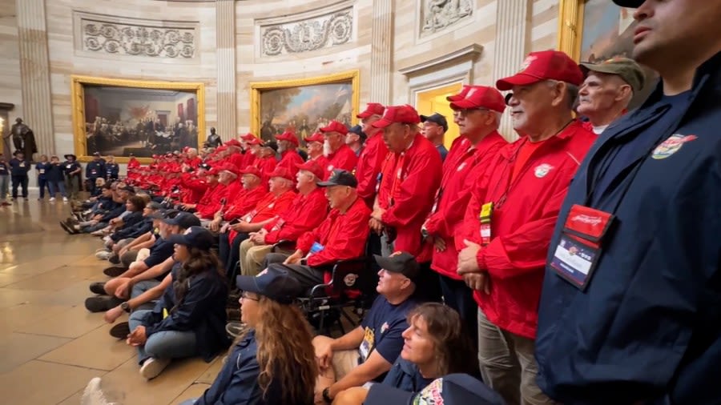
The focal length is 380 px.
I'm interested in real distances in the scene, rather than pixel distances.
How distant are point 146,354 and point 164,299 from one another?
21.2 inches

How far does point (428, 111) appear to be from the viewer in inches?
414

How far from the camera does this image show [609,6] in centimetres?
505

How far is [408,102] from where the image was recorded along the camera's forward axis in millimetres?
10734

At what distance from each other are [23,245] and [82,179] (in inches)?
400

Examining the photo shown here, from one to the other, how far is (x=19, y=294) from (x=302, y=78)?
40.0 ft

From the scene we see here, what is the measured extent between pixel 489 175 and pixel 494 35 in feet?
22.3

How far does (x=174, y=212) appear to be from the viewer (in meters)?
5.79

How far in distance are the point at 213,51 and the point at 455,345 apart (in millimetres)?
18601

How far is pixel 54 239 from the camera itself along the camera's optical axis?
8.54m

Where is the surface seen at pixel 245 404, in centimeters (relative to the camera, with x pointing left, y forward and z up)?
(62, 204, -108)

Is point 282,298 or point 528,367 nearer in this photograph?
point 528,367

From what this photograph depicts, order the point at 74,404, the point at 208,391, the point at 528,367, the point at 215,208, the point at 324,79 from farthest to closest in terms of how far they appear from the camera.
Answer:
the point at 324,79 → the point at 215,208 → the point at 74,404 → the point at 208,391 → the point at 528,367

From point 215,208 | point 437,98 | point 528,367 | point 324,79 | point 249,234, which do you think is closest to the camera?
point 528,367

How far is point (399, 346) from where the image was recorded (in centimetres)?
254

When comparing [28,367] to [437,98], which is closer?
[28,367]

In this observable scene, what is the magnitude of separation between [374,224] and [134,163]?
52.7ft

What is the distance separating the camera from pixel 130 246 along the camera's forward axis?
21.1 ft

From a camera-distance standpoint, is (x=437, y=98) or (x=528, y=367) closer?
(x=528, y=367)

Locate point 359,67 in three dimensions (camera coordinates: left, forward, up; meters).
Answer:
(0.04, 13.32, 4.71)

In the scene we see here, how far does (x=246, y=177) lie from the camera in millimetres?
6402

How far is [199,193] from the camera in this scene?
28.3ft

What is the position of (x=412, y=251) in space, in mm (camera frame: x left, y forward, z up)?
(-438, 3186, -411)
